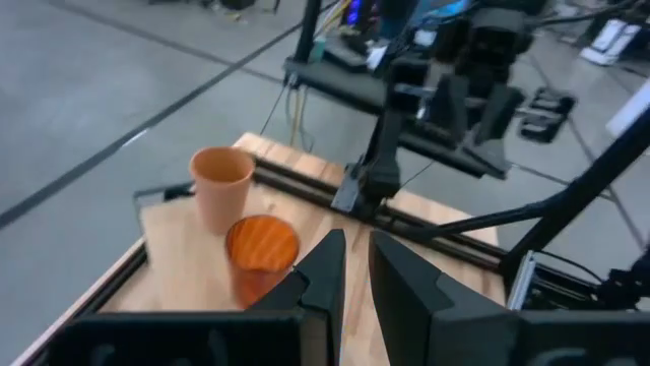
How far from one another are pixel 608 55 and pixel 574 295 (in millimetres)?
5917

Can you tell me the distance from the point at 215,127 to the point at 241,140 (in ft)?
4.85

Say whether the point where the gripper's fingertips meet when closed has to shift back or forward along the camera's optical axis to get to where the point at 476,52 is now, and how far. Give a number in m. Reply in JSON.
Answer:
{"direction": "forward", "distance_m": 0.238}

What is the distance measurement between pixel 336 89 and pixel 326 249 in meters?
0.98

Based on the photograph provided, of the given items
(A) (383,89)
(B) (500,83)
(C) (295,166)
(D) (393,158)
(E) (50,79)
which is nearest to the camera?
(B) (500,83)

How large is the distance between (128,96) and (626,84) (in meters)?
6.69

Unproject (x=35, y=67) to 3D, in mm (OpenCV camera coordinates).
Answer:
(-2106, -856, 2342)

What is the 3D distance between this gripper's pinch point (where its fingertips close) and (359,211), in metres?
0.70

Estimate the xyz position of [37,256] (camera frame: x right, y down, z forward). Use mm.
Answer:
(-1245, 299, 1393)

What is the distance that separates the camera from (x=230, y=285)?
0.47m

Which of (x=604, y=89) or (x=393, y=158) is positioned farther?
(x=604, y=89)

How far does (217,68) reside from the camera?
2889 millimetres

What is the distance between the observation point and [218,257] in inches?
19.54

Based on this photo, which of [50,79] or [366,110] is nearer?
[366,110]

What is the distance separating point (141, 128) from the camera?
6.960ft

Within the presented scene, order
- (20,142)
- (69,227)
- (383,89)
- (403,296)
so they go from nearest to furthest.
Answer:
(403,296) → (383,89) → (69,227) → (20,142)

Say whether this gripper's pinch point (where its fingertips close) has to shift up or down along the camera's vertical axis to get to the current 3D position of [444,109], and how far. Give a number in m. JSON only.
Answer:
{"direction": "up", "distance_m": 0.102}

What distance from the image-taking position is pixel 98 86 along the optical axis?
2343 mm

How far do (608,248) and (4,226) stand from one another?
3544mm

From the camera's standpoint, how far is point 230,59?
10.013ft

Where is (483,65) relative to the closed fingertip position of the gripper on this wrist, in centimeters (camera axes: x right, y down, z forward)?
(15.9, -15.0, 24.5)

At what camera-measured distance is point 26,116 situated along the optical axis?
198.2 cm

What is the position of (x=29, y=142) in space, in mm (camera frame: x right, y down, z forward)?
(-1681, -248, 1836)

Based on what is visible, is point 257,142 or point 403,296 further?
point 257,142

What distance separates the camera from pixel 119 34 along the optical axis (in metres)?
2.97

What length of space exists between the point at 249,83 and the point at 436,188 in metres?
1.76

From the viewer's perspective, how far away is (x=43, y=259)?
1388mm
